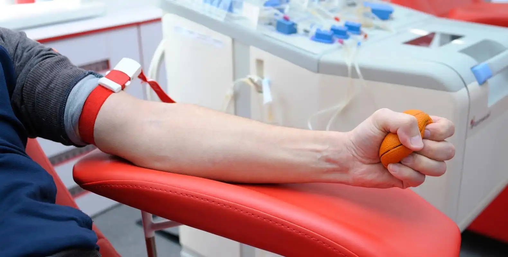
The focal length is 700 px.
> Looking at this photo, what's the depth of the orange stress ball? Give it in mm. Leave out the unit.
685
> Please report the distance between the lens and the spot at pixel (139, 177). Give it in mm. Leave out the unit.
694
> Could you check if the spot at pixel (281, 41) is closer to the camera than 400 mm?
No.
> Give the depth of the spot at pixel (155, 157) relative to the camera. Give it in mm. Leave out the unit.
748
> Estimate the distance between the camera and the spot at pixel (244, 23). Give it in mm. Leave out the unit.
979
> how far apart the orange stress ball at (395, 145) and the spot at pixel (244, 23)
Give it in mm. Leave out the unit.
370
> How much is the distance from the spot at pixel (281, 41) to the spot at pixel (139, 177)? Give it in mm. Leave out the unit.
325
